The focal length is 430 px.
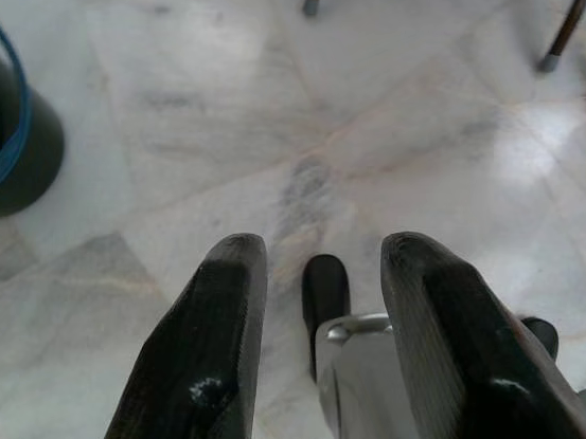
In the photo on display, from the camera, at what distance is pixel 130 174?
0.693 metres

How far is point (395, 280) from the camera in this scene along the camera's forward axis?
9.0 centimetres

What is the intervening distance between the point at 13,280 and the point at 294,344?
0.456m

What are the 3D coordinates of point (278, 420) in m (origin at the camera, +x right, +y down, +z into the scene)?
(-0.022, 0.300, 0.637)

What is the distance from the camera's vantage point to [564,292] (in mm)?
667

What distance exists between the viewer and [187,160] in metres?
0.694

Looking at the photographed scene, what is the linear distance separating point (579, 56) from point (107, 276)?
0.871m

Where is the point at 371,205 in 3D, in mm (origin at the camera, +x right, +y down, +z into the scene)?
(124, -22, 681)

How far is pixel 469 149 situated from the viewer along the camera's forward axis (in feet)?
2.300

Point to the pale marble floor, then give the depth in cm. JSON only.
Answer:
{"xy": [375, 121], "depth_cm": 70.7}

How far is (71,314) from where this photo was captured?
2.183ft

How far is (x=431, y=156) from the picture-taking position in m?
0.698

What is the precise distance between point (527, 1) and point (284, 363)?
0.760m

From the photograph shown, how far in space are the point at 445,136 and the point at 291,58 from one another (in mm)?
290

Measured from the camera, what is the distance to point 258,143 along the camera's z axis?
0.698 meters
